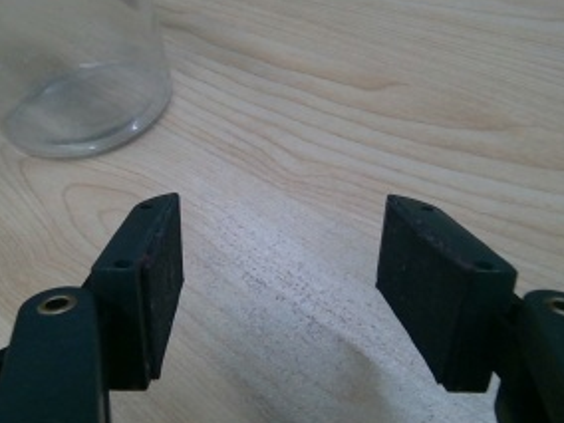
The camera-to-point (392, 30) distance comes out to 9.0 inches.
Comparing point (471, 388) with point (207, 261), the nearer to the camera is point (471, 388).
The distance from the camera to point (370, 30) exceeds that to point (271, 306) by 4.0 inches.
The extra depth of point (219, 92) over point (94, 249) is 2.2 inches.
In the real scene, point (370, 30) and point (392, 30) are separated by 0.4 inches, point to point.
